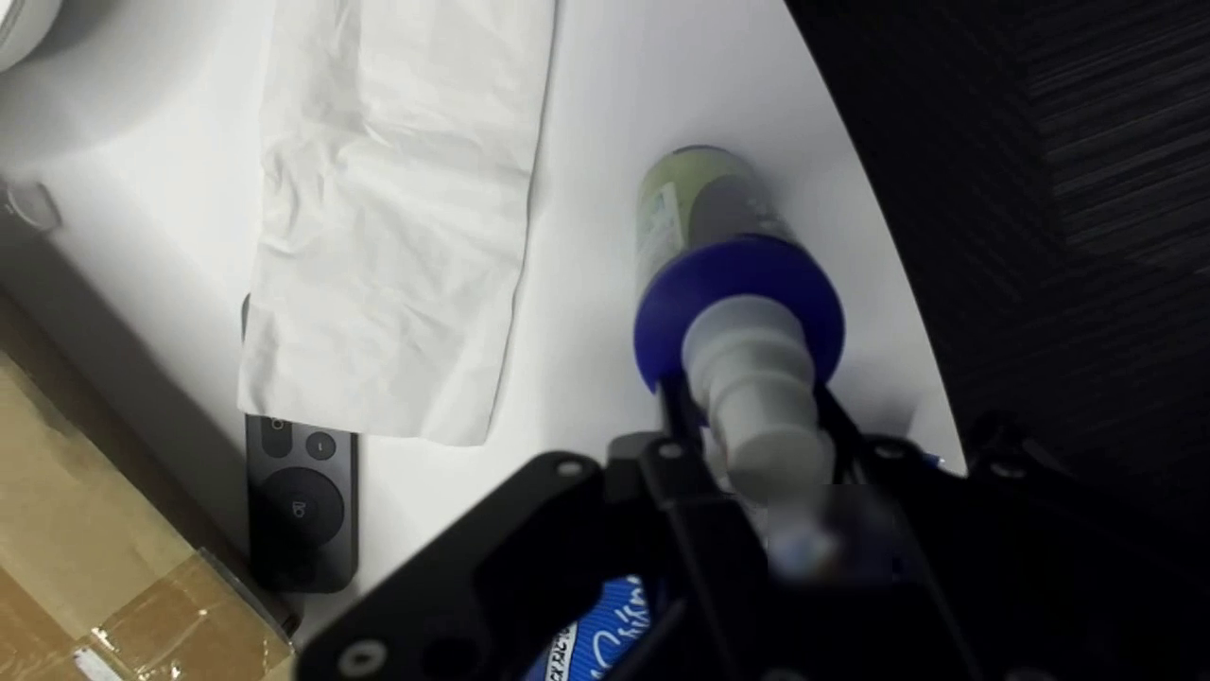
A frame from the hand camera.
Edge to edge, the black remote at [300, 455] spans 48 millimeters.
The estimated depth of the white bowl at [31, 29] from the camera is 245 millimeters.
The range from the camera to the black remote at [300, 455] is 306 millimeters.
